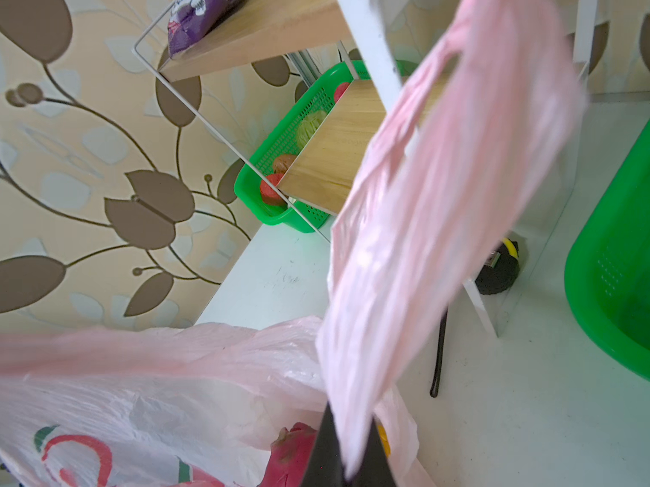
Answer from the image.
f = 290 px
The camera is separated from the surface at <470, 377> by 305 millimeters.
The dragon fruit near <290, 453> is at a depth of 67 millimeters.
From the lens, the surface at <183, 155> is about 627 millimeters away.
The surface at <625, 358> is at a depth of 177 millimeters.
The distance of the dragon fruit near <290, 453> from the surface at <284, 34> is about 135 millimeters.
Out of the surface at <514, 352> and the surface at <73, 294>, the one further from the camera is the surface at <73, 294>.
